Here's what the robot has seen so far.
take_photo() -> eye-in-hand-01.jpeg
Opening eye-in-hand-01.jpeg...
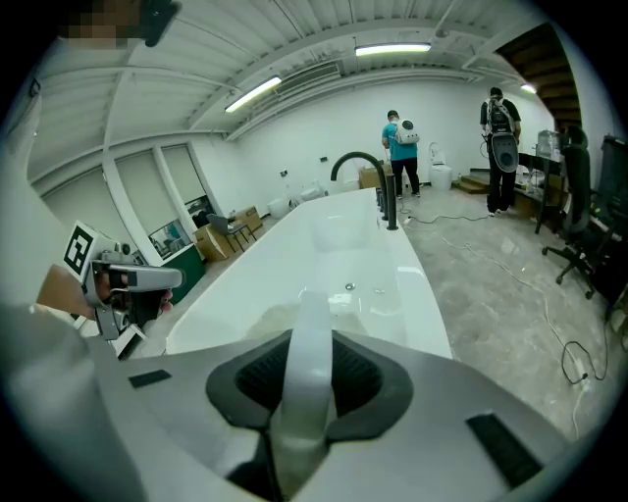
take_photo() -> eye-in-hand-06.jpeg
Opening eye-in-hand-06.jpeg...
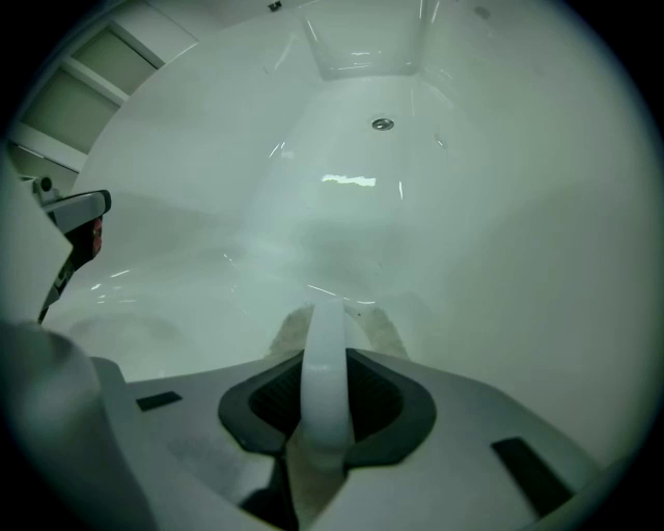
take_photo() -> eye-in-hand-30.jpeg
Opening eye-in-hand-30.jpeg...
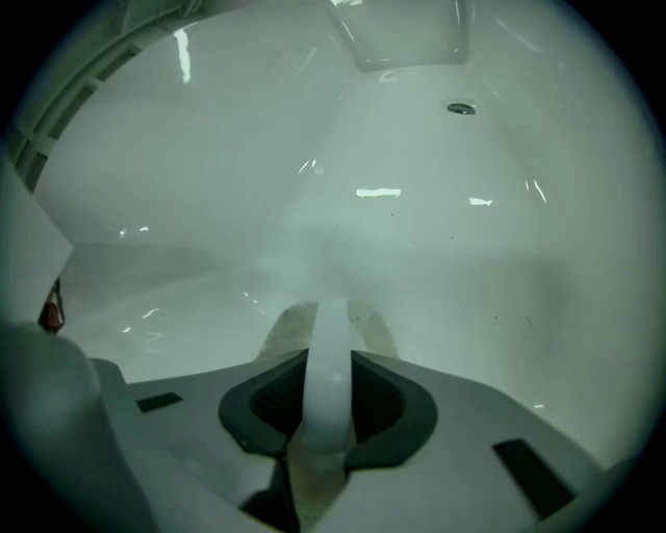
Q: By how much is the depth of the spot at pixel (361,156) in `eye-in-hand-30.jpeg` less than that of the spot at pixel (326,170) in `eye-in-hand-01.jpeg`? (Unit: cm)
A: 292.7 cm
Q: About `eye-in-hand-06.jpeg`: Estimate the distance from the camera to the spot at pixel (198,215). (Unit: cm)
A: 33.2 cm
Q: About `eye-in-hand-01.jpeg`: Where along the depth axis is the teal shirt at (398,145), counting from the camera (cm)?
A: 183.0 cm
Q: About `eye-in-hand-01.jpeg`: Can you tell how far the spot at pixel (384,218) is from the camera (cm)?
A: 57.3 cm
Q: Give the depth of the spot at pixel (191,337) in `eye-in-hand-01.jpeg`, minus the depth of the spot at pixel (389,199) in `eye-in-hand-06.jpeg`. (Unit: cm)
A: 9.0 cm
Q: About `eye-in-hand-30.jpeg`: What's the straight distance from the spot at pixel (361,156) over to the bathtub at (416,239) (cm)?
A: 20.3 cm
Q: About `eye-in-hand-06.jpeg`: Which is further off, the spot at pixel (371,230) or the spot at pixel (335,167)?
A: the spot at pixel (335,167)
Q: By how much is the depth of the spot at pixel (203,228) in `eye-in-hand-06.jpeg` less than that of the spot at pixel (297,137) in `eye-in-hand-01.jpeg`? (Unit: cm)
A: 251.5 cm
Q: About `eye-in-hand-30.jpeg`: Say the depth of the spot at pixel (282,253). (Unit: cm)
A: 26.0 cm
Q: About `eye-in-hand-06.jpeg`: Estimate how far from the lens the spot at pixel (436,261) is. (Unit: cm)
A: 26.1 cm
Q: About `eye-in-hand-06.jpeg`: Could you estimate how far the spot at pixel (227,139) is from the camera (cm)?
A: 33.0 cm
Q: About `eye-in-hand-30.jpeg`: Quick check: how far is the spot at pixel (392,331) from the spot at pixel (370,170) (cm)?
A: 25.3 cm
